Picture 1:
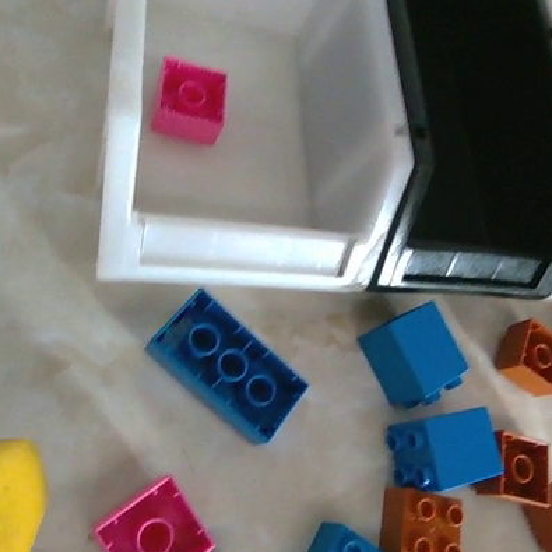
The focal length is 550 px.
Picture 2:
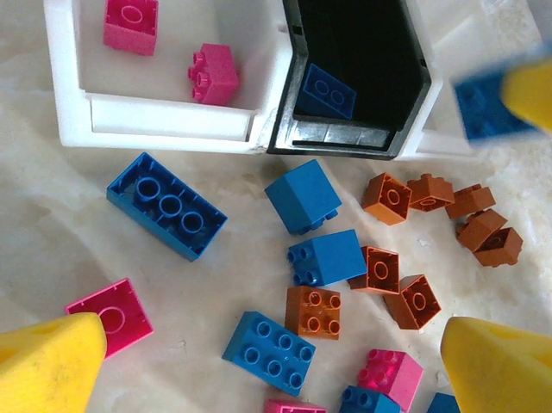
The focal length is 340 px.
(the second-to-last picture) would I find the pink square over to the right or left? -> Left.
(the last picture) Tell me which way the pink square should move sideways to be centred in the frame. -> Left.
